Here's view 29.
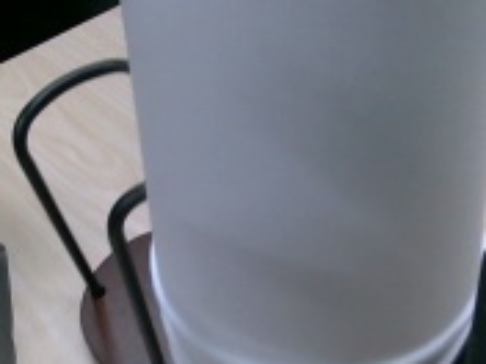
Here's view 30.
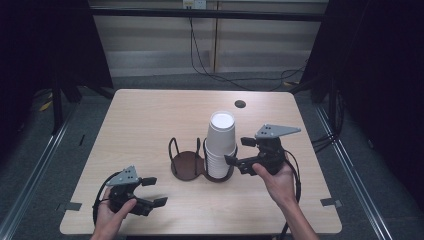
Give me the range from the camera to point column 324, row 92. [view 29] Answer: It's about 10.2 centimetres away.
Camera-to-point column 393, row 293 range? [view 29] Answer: It's 12.6 centimetres away.
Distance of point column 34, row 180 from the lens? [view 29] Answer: Somewhere near 26.2 centimetres.
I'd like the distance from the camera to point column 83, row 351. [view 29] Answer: About 30.7 centimetres.
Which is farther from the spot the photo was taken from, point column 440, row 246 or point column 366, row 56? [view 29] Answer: My answer is point column 440, row 246.
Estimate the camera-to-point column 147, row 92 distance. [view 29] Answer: Close to 11.8 centimetres.
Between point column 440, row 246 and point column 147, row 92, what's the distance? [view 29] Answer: Best guess: 6.7 centimetres.
